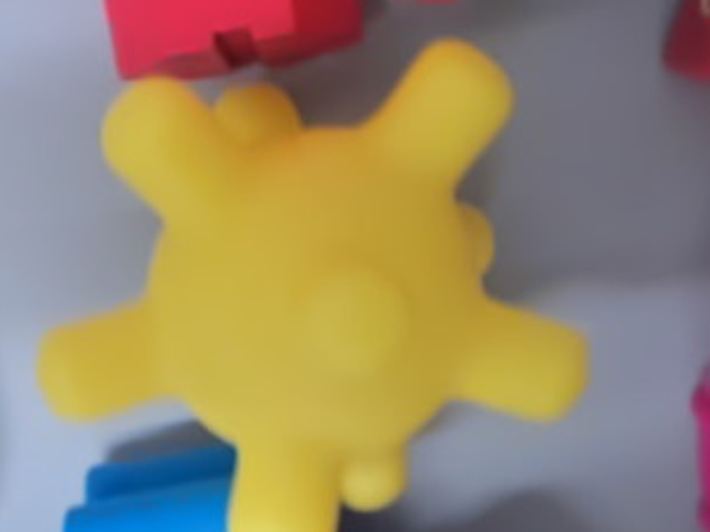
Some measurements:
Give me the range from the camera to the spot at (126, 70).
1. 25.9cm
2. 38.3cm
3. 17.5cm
3.
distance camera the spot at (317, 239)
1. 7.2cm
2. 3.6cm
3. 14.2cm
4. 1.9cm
3.
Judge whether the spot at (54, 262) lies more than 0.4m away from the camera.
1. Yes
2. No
2.
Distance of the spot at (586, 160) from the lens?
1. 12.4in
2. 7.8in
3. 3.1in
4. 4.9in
2.
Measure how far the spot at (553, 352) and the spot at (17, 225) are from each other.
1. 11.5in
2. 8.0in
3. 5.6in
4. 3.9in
4.
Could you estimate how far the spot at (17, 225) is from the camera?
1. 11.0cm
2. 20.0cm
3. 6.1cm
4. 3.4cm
2.
